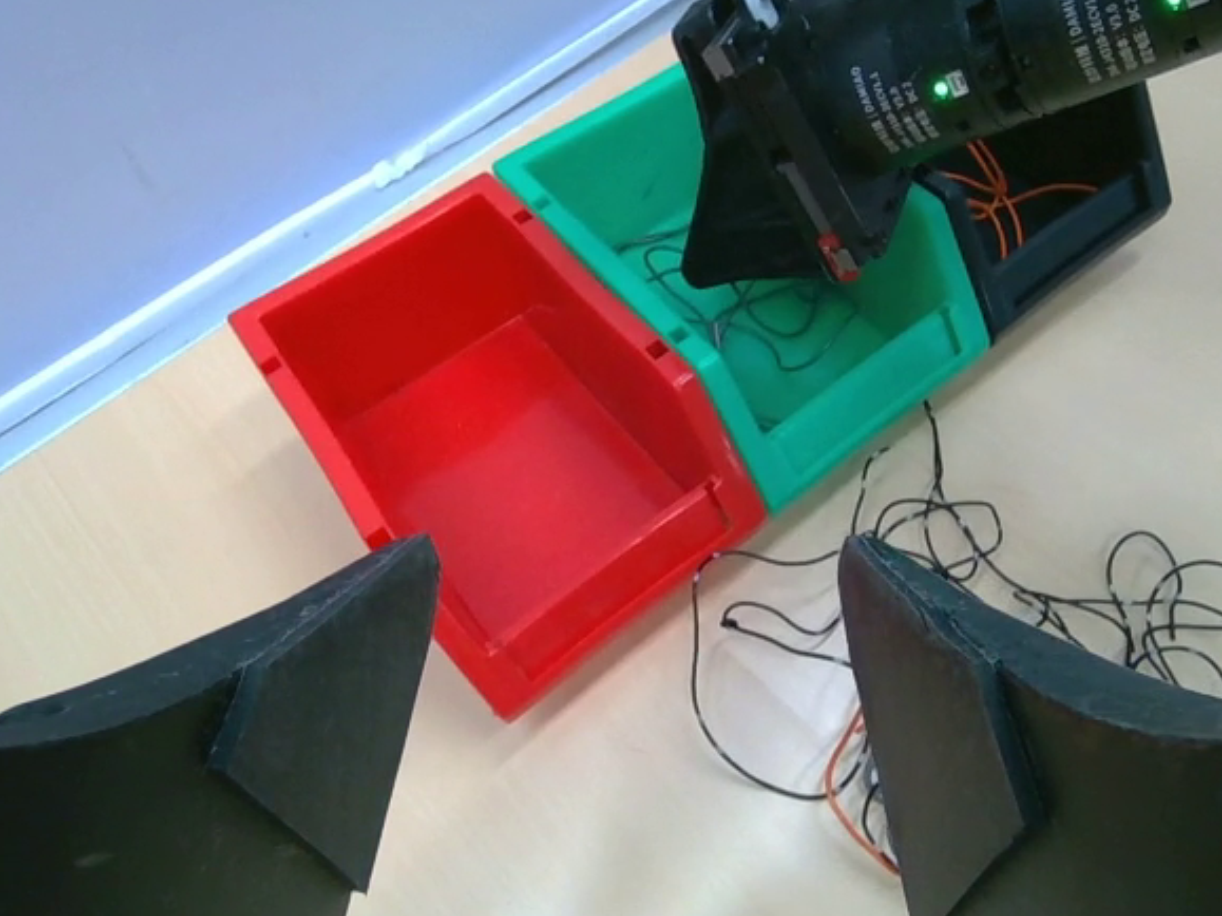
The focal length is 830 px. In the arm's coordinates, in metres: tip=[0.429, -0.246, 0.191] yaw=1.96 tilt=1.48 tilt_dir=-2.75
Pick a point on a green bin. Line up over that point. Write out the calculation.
Green bin: pixel (811, 366)
Where the gripper would land: (701, 773)
Offset right in the image ≈ 0.055 m
Offset up in the image ≈ 0.171 m
Image right, in the arm's axes = (cos(yaw), sin(yaw)) = (cos(1.96), sin(1.96)) = (-0.379, 0.925)
Image up, in the arm's axes = (-sin(yaw), cos(yaw)) = (-0.925, -0.379)
Move = offset right × image right + offset up × image up = 0.055 × (-0.379, 0.925) + 0.171 × (-0.925, -0.379) = (-0.179, -0.014) m
Goal = tip + move = (0.429, -0.246) + (-0.179, -0.014) = (0.250, -0.260) m
Length of the move = √((-0.179)² + (-0.014)²) = 0.180 m
Lined up already (within 0.02 m)? 0.180 ≥ 0.02, so no
